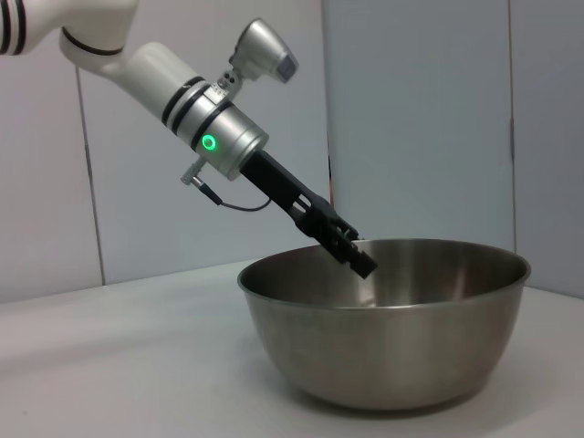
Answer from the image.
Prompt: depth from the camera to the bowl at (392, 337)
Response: The depth is 33.6 cm.

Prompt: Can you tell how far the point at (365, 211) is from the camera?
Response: Around 93.1 cm.

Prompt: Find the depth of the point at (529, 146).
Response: It's roughly 62.9 cm from the lens.

